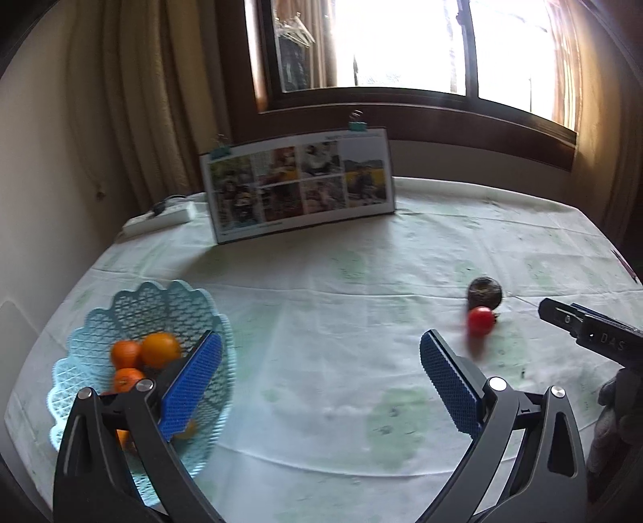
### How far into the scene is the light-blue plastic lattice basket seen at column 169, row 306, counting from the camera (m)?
0.213 m

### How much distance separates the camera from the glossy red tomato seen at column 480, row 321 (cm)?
18.5 cm

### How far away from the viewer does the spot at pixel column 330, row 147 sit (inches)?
13.5 in

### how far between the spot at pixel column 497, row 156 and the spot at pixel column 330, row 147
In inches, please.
25.1 in

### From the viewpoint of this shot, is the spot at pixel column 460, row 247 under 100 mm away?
no

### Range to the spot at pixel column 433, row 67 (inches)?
24.4 in

